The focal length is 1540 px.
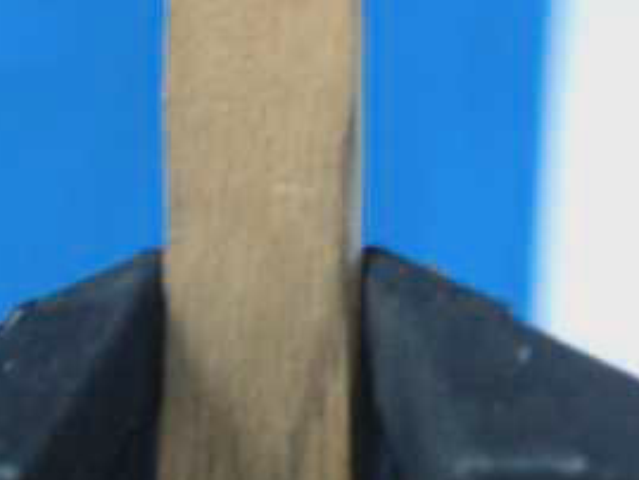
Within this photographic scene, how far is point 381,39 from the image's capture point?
1.064ft

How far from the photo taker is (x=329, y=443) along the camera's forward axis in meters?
0.14

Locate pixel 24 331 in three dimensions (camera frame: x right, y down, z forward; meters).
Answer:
(-0.022, 0.007, 0.113)

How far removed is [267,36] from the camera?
0.475 feet

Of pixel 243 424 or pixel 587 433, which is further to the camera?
pixel 243 424

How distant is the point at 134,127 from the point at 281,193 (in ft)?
0.60

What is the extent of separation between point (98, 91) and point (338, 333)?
0.649 ft

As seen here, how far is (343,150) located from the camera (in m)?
0.14

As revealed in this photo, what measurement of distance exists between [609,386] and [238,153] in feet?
0.17

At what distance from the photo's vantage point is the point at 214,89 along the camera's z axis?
144 millimetres

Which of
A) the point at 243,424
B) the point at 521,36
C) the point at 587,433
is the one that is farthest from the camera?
the point at 521,36

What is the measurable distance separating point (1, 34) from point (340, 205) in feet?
0.69

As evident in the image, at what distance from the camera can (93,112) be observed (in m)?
0.32

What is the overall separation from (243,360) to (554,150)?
180 millimetres

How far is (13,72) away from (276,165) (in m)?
0.20

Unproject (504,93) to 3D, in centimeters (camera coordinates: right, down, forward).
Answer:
(3.8, -3.0, 31.5)

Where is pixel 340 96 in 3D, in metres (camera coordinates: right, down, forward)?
(0.002, -0.013, 0.143)

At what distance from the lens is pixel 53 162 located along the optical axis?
12.56 inches

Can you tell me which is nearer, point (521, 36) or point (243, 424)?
point (243, 424)

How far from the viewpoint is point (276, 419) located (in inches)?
5.38

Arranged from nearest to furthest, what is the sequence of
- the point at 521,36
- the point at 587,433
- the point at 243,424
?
the point at 587,433 < the point at 243,424 < the point at 521,36

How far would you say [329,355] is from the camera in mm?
137
